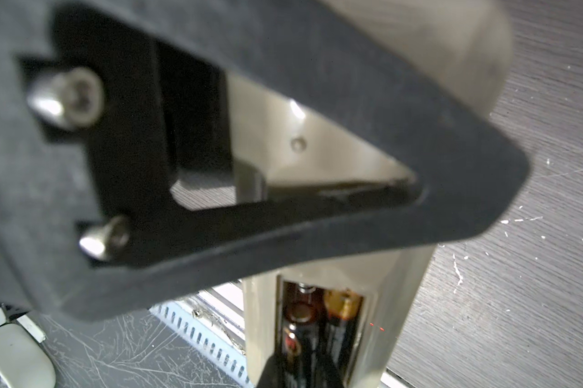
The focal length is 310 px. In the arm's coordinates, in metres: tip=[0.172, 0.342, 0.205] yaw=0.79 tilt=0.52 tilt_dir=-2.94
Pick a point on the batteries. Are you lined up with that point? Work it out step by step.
Batteries: at (341, 316)
Going straight down, the gripper lands at: (298, 370)
Gap right in the image ≈ 0.015 m
Gap up in the image ≈ 0.023 m
Image right, in the arm's axes = (cos(yaw), sin(yaw)) = (cos(0.79), sin(0.79)) = (0.704, 0.710)
Image up, in the arm's axes = (-sin(yaw), cos(yaw)) = (-0.710, 0.704)
Move = gap right × image right + gap up × image up = 0.015 × (0.704, 0.710) + 0.023 × (-0.710, 0.704) = (-0.006, 0.027) m
New position = tip + move = (0.172, 0.342) + (-0.006, 0.027) = (0.166, 0.369) m
Distance to move = √((-0.006)² + 0.027²) = 0.028 m
Lined up (within 0.02 m)? 0.028 ≥ 0.02, so no
